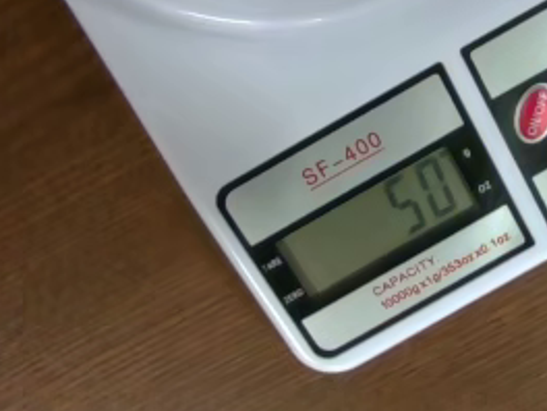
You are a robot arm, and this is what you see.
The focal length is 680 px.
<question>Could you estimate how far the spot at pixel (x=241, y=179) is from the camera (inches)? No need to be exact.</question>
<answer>7 inches.</answer>
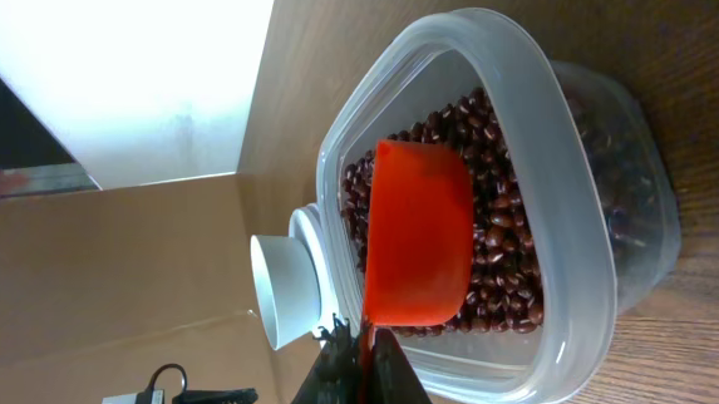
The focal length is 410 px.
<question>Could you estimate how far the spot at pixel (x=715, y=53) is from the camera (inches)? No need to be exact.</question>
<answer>4 inches.</answer>
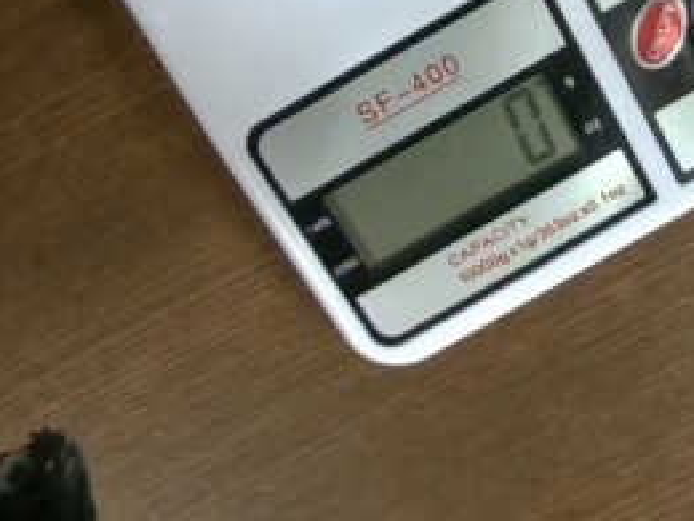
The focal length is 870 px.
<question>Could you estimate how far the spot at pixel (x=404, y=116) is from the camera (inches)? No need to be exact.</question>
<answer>7 inches.</answer>
